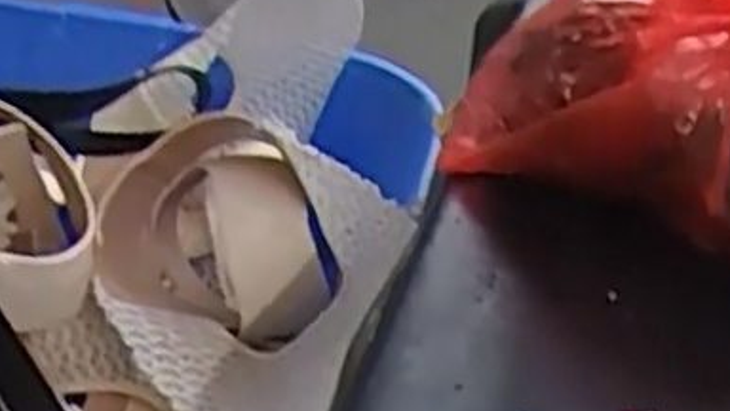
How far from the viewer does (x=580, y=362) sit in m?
0.470

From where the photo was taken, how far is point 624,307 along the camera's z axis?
50.7cm

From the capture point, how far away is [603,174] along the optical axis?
20.71 inches

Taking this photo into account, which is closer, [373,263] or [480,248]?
[480,248]

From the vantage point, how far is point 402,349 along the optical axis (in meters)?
0.476

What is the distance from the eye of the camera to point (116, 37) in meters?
0.942

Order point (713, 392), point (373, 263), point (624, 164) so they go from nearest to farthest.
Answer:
point (713, 392), point (624, 164), point (373, 263)

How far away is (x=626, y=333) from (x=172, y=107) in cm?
39.2

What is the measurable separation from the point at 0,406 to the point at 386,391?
244mm

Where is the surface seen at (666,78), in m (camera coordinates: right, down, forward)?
(0.122, -0.051, 0.489)

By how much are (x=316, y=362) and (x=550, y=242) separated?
0.204m

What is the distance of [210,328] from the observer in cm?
72.2

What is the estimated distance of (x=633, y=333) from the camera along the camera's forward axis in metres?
0.490

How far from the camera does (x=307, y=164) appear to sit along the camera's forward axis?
27.78 inches

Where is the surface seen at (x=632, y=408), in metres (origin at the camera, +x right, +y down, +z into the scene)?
(0.101, 0.076, 0.454)

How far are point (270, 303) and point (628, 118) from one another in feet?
1.018

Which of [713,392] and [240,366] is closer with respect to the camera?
[713,392]

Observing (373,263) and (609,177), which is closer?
(609,177)

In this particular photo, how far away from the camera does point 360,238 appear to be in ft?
2.286

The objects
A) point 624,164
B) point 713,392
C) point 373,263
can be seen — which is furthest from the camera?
point 373,263

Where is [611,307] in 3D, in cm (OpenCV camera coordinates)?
(10.3, 4.2, 50.4)

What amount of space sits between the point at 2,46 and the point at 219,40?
220 millimetres

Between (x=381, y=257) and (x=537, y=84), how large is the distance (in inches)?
6.70
